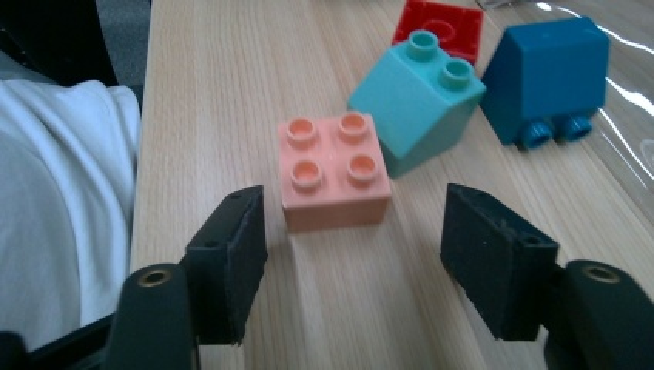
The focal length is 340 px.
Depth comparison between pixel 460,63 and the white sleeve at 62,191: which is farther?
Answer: The white sleeve at 62,191.
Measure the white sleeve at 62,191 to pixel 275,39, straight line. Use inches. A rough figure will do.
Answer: Looks like 5 in.
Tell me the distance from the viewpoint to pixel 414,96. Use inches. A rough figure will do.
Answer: Pixel 414,96 sits about 4 in away.
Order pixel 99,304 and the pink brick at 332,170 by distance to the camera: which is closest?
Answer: Going with the pink brick at 332,170.
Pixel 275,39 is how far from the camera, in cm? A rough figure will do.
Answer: Its depth is about 16 cm.
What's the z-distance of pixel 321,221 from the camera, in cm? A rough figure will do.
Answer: Around 11 cm.
